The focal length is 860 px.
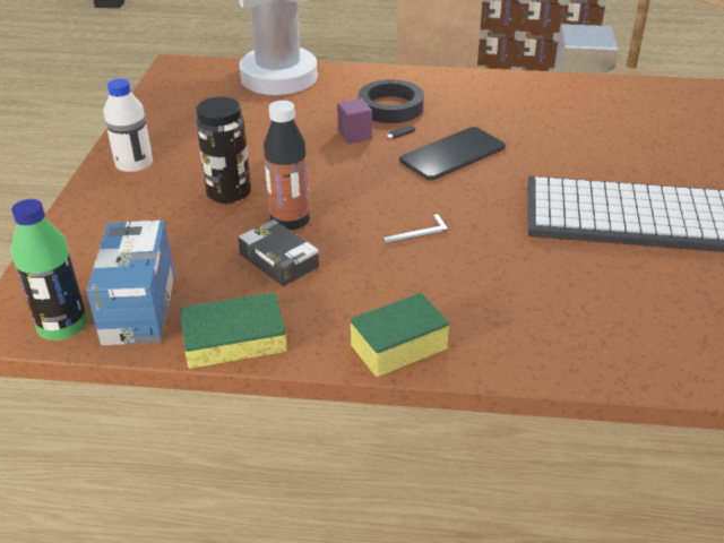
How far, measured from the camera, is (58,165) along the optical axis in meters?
2.792

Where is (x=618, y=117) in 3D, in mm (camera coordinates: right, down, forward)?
(406, -245, 1353)

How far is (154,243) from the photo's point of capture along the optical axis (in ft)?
3.167

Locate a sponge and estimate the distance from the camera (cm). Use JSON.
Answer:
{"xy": [232, 329], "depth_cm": 92.4}

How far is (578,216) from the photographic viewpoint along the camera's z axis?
3.653 ft

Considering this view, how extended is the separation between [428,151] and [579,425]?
913 millimetres

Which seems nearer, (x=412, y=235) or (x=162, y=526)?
(x=412, y=235)

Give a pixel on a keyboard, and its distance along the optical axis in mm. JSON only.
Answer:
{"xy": [669, 217], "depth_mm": 1107}

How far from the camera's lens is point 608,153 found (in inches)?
49.83

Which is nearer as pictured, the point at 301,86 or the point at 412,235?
the point at 412,235

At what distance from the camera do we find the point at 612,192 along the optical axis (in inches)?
45.33

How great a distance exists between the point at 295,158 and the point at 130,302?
27.7 centimetres

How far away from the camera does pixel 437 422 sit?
1.915m

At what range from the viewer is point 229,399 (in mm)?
1977

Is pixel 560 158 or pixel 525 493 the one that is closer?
pixel 560 158

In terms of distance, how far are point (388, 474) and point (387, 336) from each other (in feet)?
3.196

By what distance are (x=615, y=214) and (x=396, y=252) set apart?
0.963 ft

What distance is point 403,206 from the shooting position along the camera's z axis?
116.1 centimetres

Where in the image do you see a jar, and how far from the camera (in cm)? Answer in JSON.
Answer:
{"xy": [223, 149], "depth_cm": 111.0}

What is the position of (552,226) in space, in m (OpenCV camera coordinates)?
(0.244, -0.057, 1.096)
